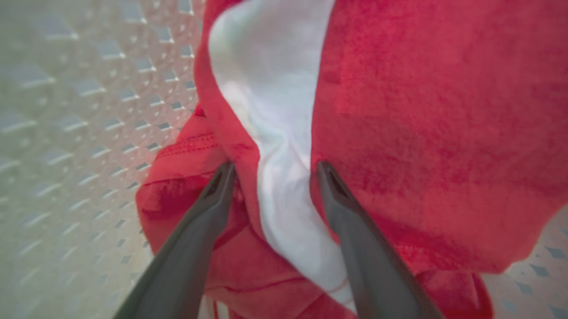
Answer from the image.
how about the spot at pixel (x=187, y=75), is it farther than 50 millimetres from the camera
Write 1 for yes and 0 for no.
1

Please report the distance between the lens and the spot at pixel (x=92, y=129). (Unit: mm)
79 millimetres

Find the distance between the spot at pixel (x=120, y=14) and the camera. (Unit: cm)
6.3 centimetres

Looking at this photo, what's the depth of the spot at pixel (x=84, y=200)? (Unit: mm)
93 millimetres

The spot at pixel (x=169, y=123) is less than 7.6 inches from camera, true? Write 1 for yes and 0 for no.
1

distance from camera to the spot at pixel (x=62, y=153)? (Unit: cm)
7.3 centimetres

